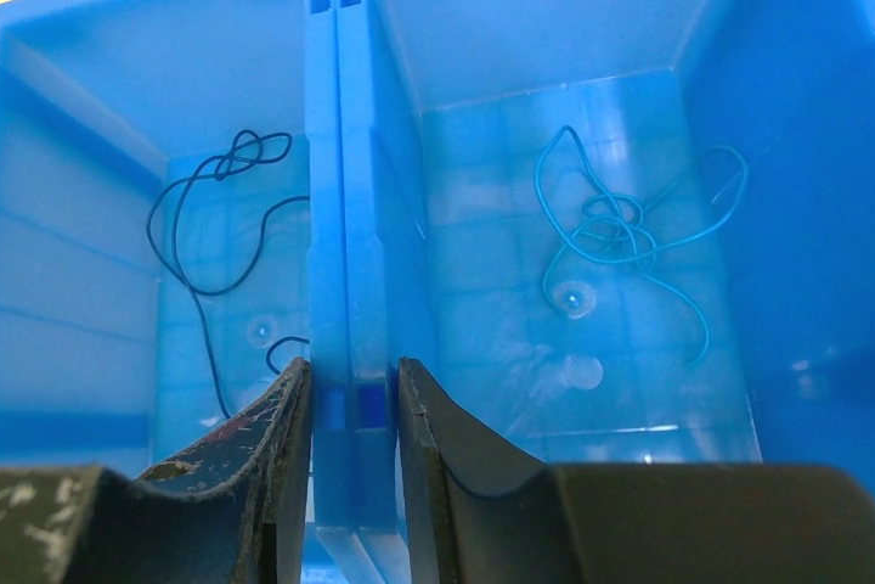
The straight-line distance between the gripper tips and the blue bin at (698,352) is 15.7 cm.
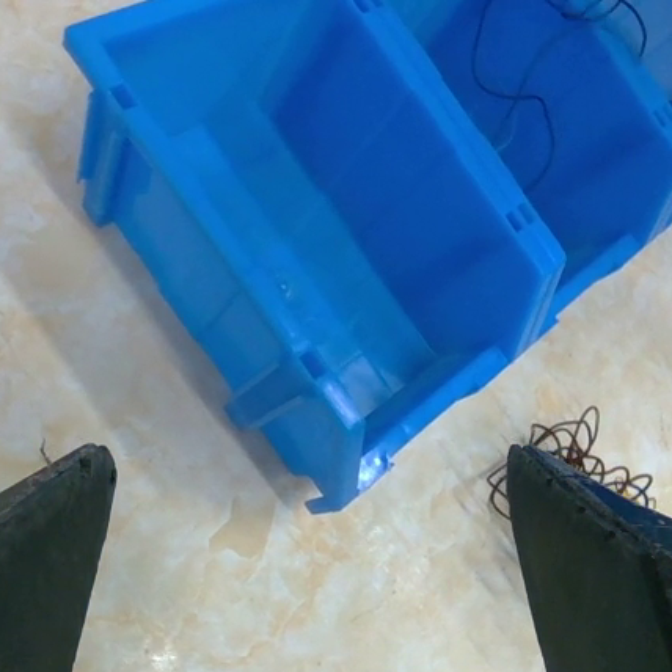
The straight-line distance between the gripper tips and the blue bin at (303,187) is 31.5 cm.
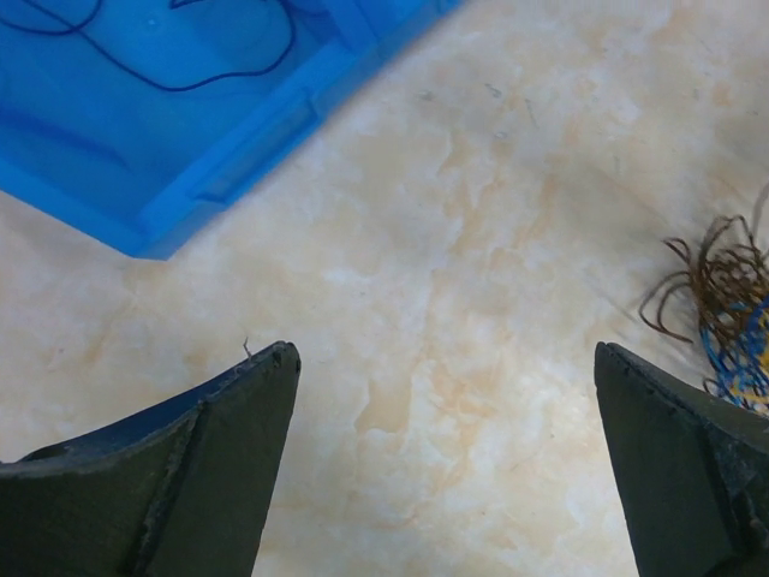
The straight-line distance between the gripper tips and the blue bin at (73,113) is 27.3 cm.
